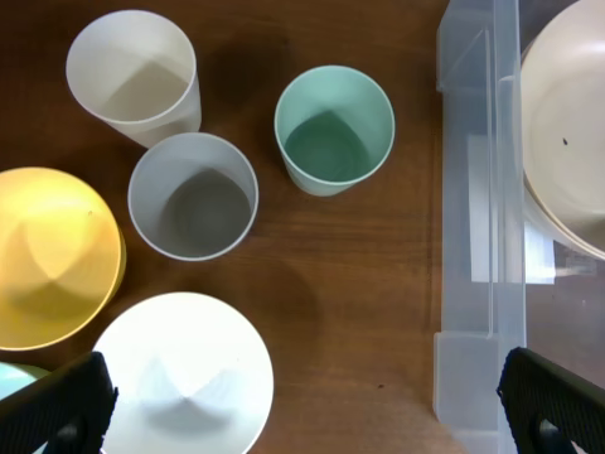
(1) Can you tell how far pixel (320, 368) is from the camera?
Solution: 31.4 cm
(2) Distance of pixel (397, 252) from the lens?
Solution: 33.1 cm
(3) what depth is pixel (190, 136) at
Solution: 24.9 cm
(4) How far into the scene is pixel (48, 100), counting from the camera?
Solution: 33.5 cm
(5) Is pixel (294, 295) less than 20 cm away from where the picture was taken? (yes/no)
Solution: No
